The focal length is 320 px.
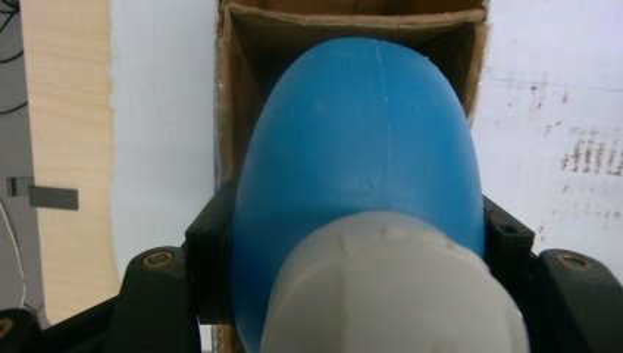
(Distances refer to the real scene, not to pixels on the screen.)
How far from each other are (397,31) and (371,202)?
88mm

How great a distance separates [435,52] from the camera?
15.2 cm

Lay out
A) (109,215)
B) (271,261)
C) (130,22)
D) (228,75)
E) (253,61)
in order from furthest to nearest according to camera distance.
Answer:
(109,215) → (130,22) → (253,61) → (228,75) → (271,261)

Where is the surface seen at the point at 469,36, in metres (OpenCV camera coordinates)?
(0.061, -0.055, 0.123)

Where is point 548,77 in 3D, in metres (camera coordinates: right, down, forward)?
(0.213, -0.090, 0.285)

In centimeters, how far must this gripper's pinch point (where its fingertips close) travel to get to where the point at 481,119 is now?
23.6

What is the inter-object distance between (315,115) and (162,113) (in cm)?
25.2

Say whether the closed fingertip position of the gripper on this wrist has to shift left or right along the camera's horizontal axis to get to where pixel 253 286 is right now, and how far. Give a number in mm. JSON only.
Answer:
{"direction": "left", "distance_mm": 23}

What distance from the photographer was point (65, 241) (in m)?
0.317

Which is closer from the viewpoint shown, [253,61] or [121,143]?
[253,61]

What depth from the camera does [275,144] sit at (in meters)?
0.078

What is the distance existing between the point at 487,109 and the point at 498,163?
0.053 meters

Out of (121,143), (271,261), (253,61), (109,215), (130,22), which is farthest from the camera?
(109,215)

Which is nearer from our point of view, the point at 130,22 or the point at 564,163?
the point at 130,22

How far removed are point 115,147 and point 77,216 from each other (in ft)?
0.281

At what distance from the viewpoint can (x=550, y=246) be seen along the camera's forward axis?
1.046 feet

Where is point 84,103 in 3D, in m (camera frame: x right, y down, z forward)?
(-0.209, -0.067, 0.291)

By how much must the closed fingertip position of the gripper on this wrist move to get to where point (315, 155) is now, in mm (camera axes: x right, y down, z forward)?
(-9, -12, -41)

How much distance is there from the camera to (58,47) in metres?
0.282

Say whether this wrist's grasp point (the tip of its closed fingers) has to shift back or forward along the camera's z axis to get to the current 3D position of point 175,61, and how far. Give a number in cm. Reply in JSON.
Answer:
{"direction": "forward", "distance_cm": 16.3}

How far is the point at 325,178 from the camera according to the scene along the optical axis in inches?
2.79

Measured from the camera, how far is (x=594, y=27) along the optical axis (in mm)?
278

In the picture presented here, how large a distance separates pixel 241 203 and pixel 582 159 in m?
0.355

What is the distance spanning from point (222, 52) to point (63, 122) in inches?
10.52

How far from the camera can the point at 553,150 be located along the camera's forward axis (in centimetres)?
29.9

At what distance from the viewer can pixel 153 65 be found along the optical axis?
277mm

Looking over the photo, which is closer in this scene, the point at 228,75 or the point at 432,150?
the point at 432,150
